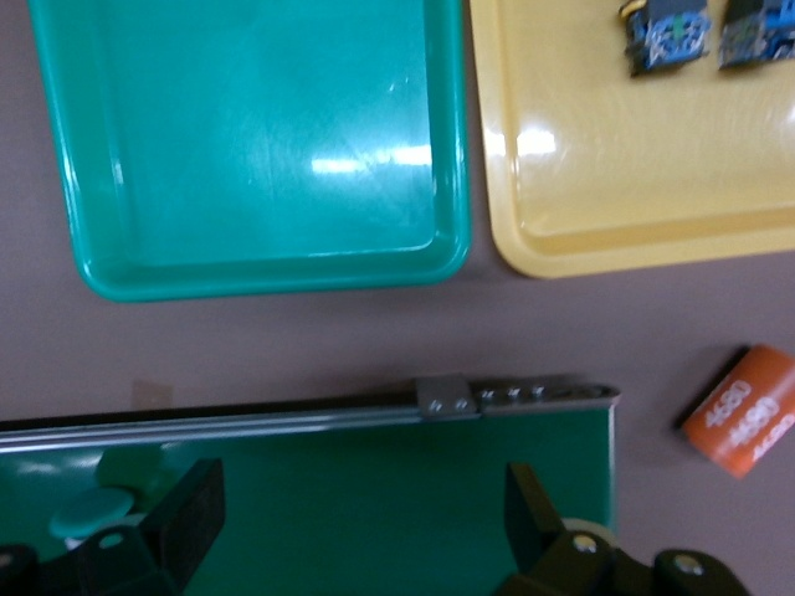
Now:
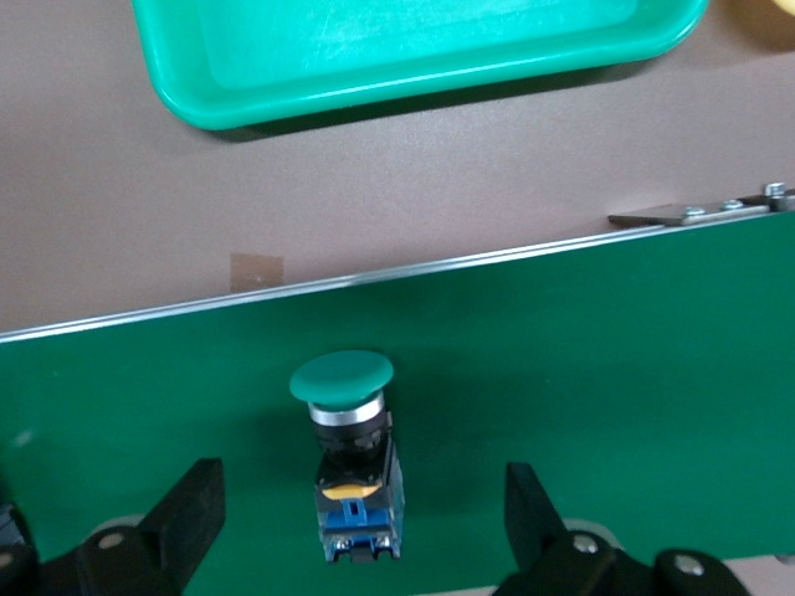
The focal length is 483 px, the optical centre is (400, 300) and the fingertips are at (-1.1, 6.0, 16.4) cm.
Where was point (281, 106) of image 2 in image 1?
[172, 291]
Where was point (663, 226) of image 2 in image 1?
[417, 412]
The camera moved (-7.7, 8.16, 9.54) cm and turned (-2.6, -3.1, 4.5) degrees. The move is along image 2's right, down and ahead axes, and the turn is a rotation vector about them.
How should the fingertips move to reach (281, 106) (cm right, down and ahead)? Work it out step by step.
Same point in image 1: (172, 291)
Lens distortion: small
Without the rotation = (172, 291) rotated by (2.6, 3.1, -4.5) degrees = (202, 286)
Disparity in y = 286 − 106 = 180 px
Pixels from centre = 286 − 300 = -14 px
Depth = (focal length × move down − pixels from centre × move ahead) / disparity = (483 × 8.16 − (-14) × 9.54) / 180 = (3941.28 − (-133.56)) / 180 = 4074.84 / 180 = 22.6 cm
Right of the camera = (x − centre x) × depth / focal length = (281 − 400) × 22.6 / 483 = -5.6 cm
Down from the camera = (y − centre y) × depth / focal length = (106 − 300) × 22.6 / 483 = -9.1 cm
From the fingertips = (right, down, depth) − fingertips = (-5.6, -9.1, 22.6) − (-1.1, 6.0, 16.4) = (-4.5, -15.1, 6.2) cm
Is that point where the fingertips would close? no
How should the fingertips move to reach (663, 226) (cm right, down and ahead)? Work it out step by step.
Same point in image 1: (417, 412)
Lens distortion: small
Without the rotation = (417, 412) rotated by (2.6, 3.1, -4.5) degrees = (451, 387)
Disparity in x = 451 − 663 = -212 px
Pixels from centre = 451 − 400 = 51 px
Depth = (focal length × move right − pixels from centre × move ahead) / disparity = (483 × (-7.7) − 51 × 9.54) / (-212) = (-3719.1 − 486.54) / (-212) = -4205.64 / (-212) = 19.8 cm
Right of the camera ≈ 10.9 cm
Down from the camera ≈ -3.1 cm
From the fingertips = (right, down, depth) − fingertips = (10.9, -3.1, 19.8) − (-1.1, 6.0, 16.4) = (12.0, -9.1, 3.4) cm
Is that point where the fingertips would close? no
